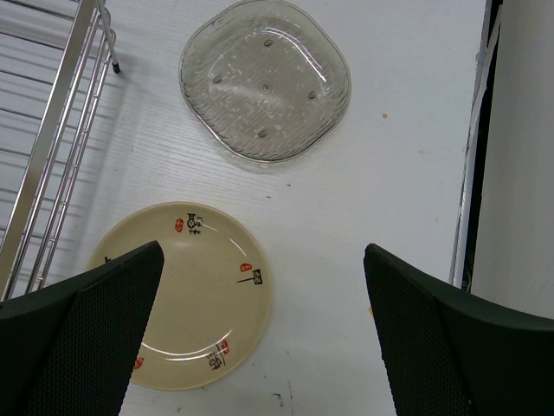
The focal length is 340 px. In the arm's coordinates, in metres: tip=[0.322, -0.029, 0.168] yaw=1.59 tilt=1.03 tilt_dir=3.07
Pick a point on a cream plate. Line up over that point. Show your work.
Cream plate: at (186, 295)
Spot straight below the gripper: (244, 254)
Offset right in the image ≈ -0.049 m
Offset up in the image ≈ -0.035 m
Image right, in the arm's axes = (cos(yaw), sin(yaw)) = (cos(1.59), sin(1.59)) = (-0.019, 1.000)
Image up, in the arm's axes = (-sin(yaw), cos(yaw)) = (-1.000, -0.019)
Move = offset right · image right + offset up · image up = -0.049 · (-0.019, 1.000) + (-0.035) · (-1.000, -0.019) = (0.036, -0.048) m
Target = tip + move = (0.322, -0.029) + (0.036, -0.048) = (0.358, -0.077) m
Length of the move = √(0.036² + (-0.048)²) = 0.060 m
Lined up to begin with (within 0.02 m)? 0.060 ≥ 0.02, so no
